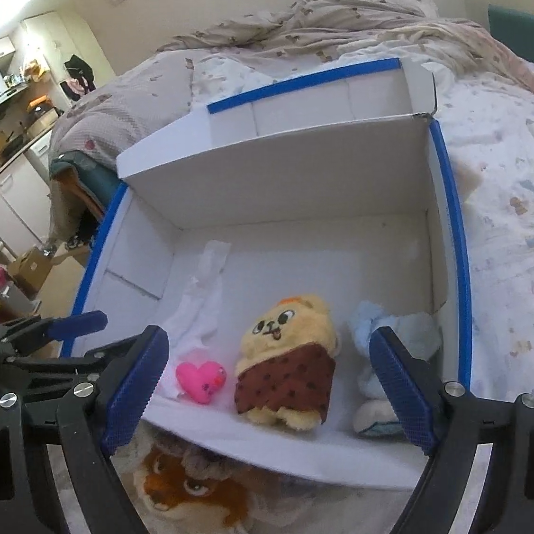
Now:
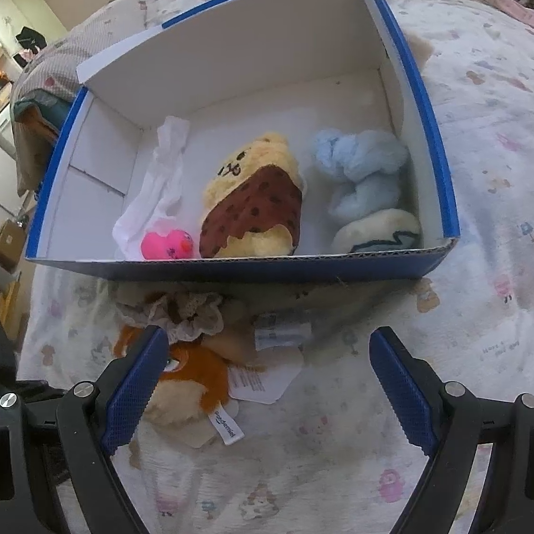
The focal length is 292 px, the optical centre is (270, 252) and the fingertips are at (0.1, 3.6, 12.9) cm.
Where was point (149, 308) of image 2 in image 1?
[185, 445]
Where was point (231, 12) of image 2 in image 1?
[289, 144]
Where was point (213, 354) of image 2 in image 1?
[236, 484]
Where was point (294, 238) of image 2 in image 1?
[323, 416]
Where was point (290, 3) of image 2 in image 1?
[351, 144]
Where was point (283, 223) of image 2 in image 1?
[316, 408]
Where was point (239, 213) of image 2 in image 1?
[276, 385]
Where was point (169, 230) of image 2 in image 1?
[205, 361]
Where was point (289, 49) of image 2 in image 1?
[341, 188]
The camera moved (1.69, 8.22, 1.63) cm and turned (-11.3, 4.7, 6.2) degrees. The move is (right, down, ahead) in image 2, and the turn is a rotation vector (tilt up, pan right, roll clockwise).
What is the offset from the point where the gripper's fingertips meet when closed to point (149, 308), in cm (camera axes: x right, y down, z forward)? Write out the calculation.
Same point in image 1: (185, 445)
Lens distortion: too large to triangulate
Estimated depth ~ 20.4 cm
Right of the camera ~ -9.2 cm
Down from the camera ~ 4.2 cm
Offset = (right, down, depth) - fingertips = (-9.2, 4.2, 20.4) - (0.1, 3.6, 12.9) = (-9.3, 0.6, 7.5) cm
If I closed now, would that point be between the fingertips? no
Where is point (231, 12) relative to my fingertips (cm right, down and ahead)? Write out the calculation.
Same point in image 1: (289, 144)
Lens distortion: too large to triangulate
Estimated depth ~ 19.4 cm
Right of the camera ~ -3.5 cm
Down from the camera ~ -21.5 cm
Offset = (right, down, depth) - fingertips = (-3.5, -21.5, 19.4) - (0.1, 3.6, 12.9) = (-3.6, -25.1, 6.5) cm
If I closed now, would that point be between the fingertips? no
